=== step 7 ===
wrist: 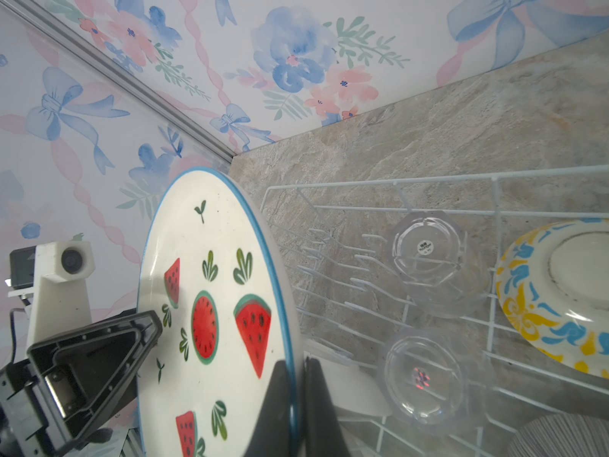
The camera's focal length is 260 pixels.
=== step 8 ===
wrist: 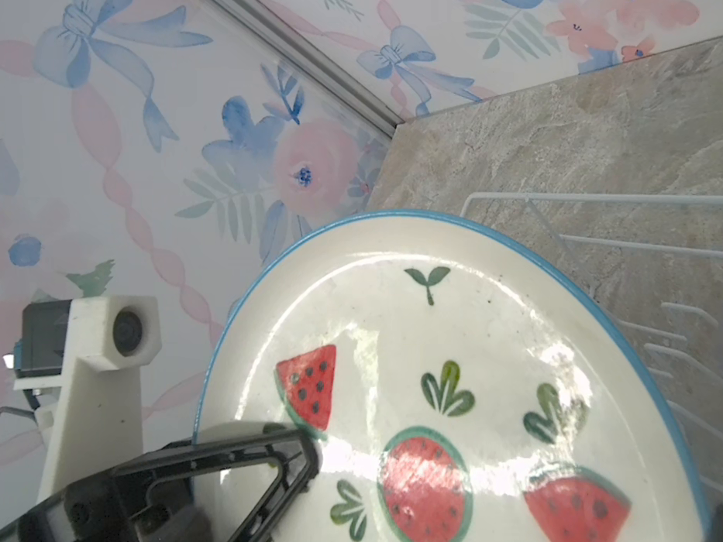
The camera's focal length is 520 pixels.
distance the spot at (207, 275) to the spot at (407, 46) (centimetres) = 38
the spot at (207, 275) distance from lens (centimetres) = 73
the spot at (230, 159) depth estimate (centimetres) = 74
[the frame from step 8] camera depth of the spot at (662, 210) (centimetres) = 38
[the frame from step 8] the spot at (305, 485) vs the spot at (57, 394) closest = spot at (305, 485)
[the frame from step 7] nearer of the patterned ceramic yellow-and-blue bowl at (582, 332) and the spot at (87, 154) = patterned ceramic yellow-and-blue bowl at (582, 332)
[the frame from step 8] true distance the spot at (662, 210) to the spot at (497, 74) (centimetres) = 30
